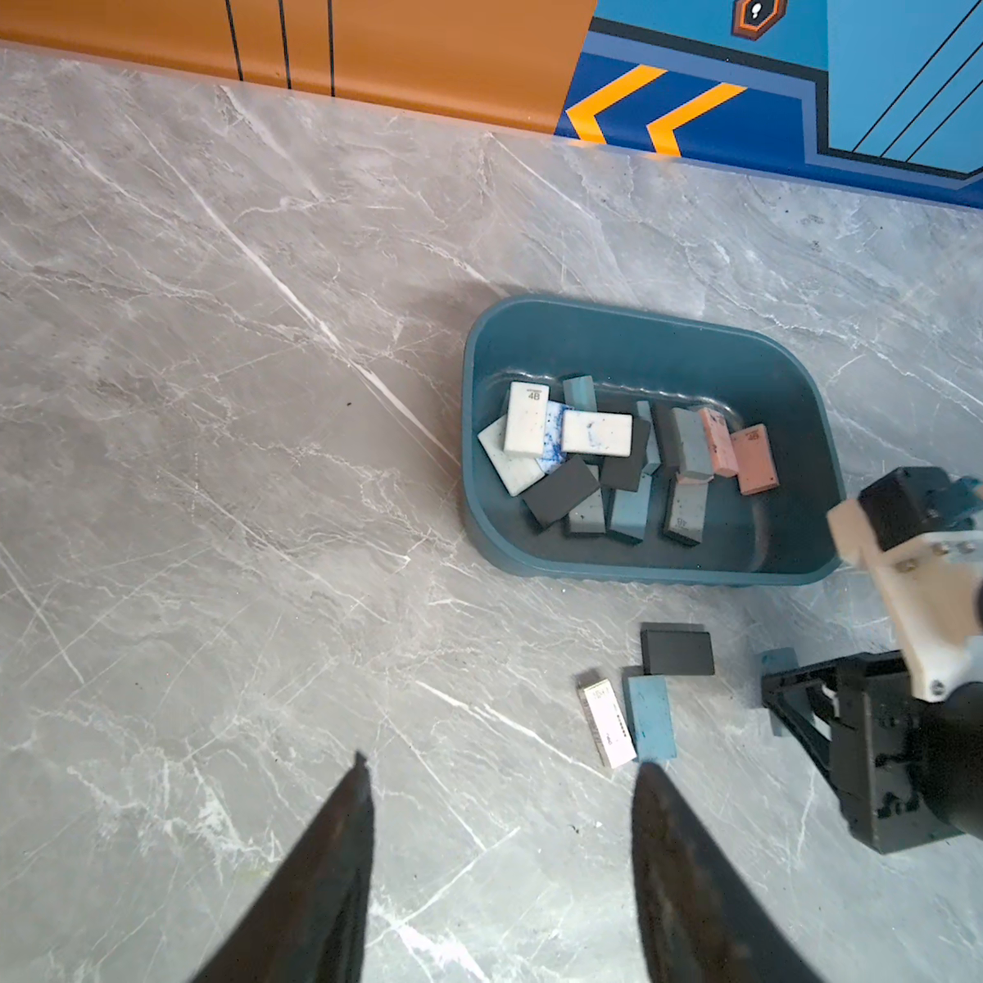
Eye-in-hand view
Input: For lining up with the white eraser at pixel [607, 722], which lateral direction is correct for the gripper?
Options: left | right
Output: right
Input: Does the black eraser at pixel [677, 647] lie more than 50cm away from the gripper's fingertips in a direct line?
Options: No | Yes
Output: No
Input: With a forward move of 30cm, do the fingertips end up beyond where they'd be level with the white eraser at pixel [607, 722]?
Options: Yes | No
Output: Yes
